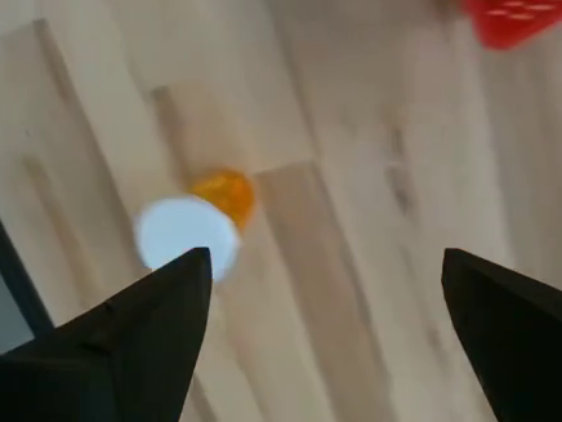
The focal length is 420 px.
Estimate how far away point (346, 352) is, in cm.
28.0
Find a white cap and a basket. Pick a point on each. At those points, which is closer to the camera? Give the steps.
White cap: at (181, 223), depth: about 19.3 cm
Basket: at (516, 9), depth: about 15.1 cm
Compare the depths: 15.1 < 19.3
Closer to the camera: basket
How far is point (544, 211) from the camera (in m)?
0.230
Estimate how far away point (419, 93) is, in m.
0.220
